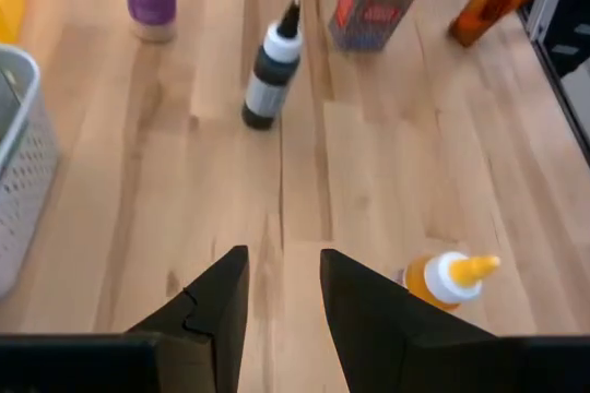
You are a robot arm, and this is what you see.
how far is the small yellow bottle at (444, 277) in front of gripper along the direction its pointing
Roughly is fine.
7 centimetres.

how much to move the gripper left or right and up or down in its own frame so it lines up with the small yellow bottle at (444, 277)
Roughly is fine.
Right 10 centimetres; down 5 centimetres.

